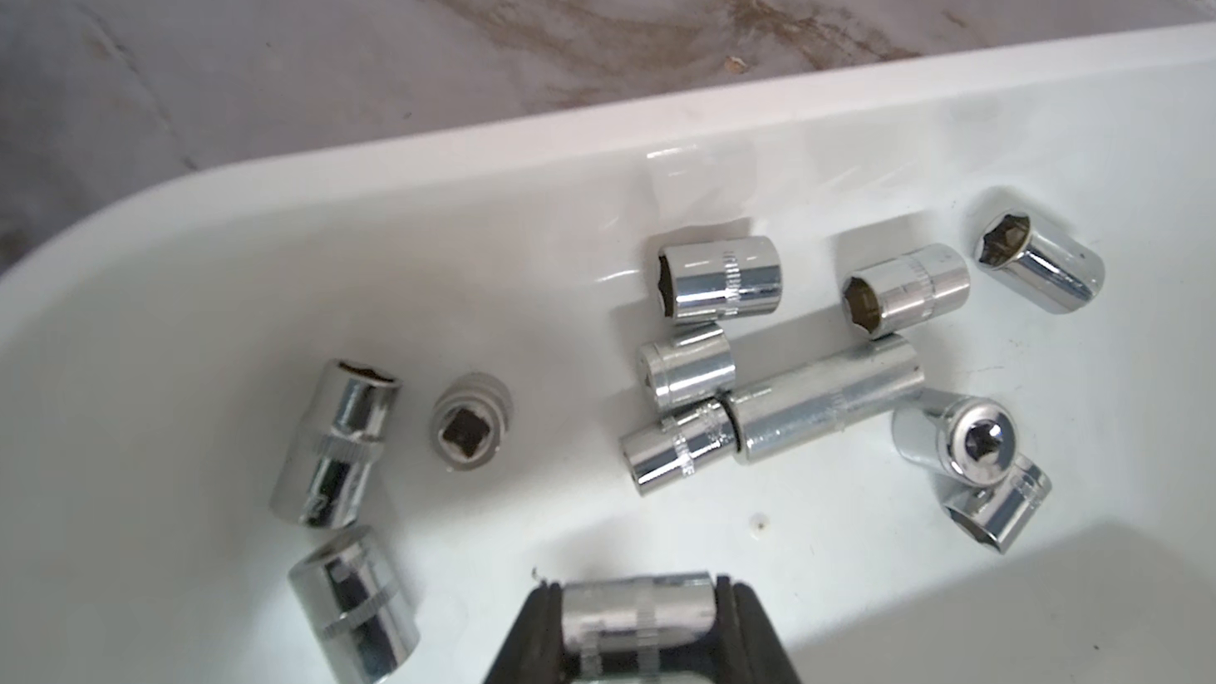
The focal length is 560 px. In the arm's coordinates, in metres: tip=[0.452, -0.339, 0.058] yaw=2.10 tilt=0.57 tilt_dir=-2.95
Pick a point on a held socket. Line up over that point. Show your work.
Held socket: pixel (634, 620)
Going straight down, the gripper lands at: (643, 615)
Error right in the image ~ -0.004 m
Error up in the image ~ 0.005 m
Image right, in the arm's axes = (cos(yaw), sin(yaw)) = (cos(2.10), sin(2.10)) = (-0.505, 0.863)
Image up, in the arm's axes = (-sin(yaw), cos(yaw)) = (-0.863, -0.505)
Move = error right * image right + error up * image up = -0.004 * (-0.505, 0.863) + 0.005 * (-0.863, -0.505) = (-0.002, -0.006) m
Goal = tip + move = (0.452, -0.339) + (-0.002, -0.006) = (0.450, -0.345) m
Distance to move = sqrt((-0.002)**2 + (-0.006)**2) = 0.006 m
Already lined up (within 0.02 m)? 0.006 < 0.02, so yes
